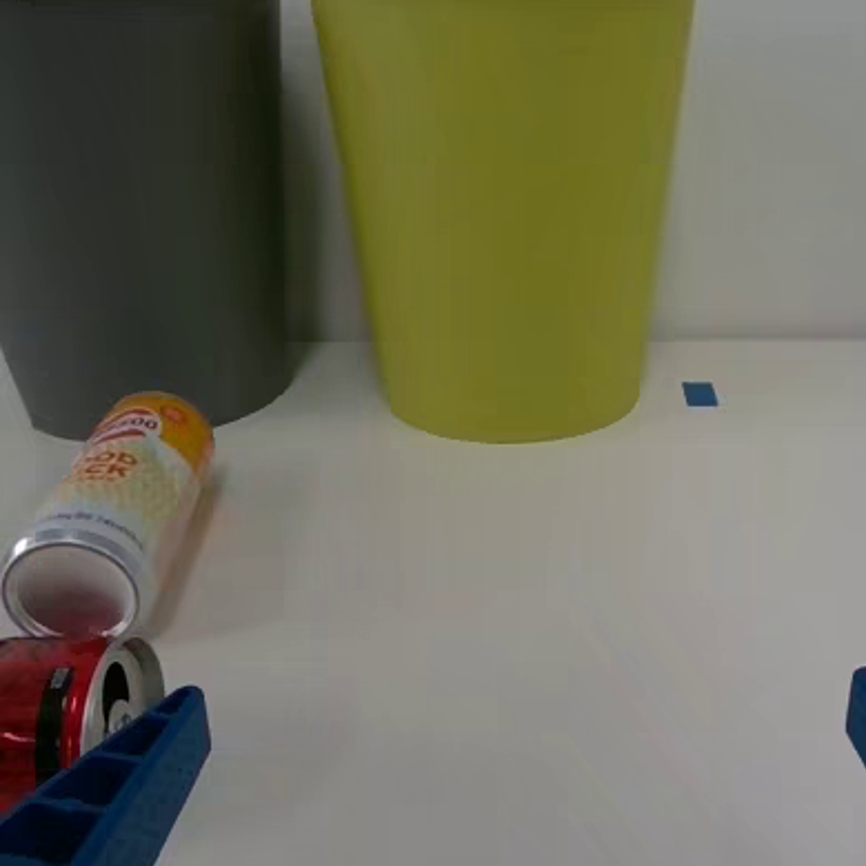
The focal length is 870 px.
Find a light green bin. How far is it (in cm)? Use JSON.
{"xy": [505, 178], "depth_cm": 40.4}
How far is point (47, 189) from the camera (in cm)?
41.0
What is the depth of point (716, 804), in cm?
25.6
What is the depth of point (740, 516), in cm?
40.6
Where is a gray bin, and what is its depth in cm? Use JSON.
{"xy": [143, 169], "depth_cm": 41.8}
